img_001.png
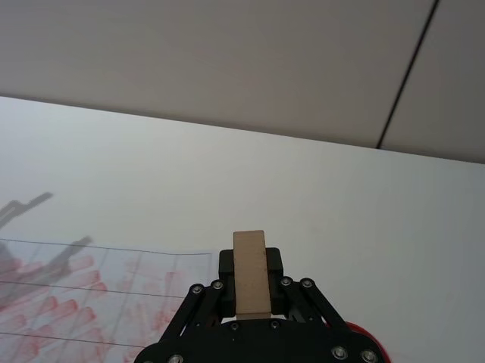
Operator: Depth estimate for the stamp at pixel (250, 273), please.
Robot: approx. 15.4 cm
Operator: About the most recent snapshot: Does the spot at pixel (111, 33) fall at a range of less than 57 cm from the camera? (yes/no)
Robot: yes
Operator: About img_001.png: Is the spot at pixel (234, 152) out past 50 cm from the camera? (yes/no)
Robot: no
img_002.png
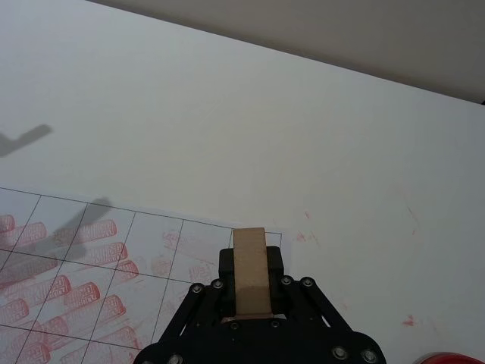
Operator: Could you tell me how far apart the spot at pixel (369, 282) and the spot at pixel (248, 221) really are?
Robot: approx. 8.7 cm
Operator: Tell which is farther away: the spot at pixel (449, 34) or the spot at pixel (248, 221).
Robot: the spot at pixel (449, 34)
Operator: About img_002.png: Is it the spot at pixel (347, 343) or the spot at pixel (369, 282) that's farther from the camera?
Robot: the spot at pixel (369, 282)
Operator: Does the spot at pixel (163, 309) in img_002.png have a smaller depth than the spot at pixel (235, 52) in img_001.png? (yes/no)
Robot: yes
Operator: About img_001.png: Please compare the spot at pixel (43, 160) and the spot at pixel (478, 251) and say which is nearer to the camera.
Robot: the spot at pixel (478, 251)
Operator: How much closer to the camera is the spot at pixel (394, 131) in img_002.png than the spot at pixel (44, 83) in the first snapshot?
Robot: 19.9 cm
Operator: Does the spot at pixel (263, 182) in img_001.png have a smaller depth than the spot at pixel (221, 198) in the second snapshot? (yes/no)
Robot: no
